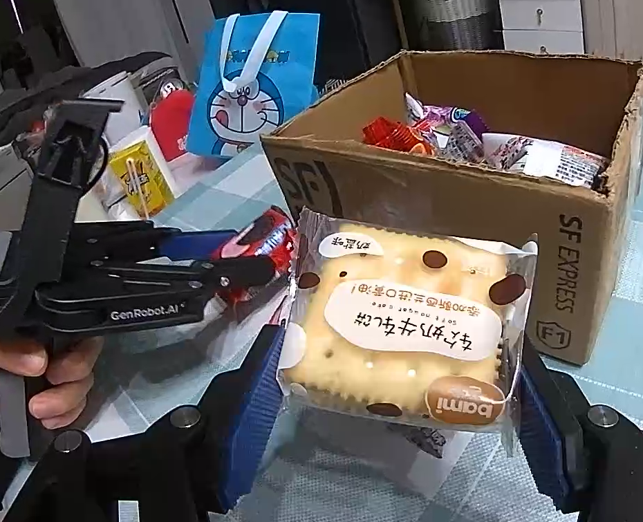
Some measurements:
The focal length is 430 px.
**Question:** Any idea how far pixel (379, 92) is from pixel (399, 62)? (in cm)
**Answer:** 3.5

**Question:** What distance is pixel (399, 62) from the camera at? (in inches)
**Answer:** 12.1

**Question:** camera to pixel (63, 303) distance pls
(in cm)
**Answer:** 16.8

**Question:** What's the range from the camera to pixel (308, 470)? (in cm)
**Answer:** 18.9

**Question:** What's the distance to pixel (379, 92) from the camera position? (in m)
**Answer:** 0.304

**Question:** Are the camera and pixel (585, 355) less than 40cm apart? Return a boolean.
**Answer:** True

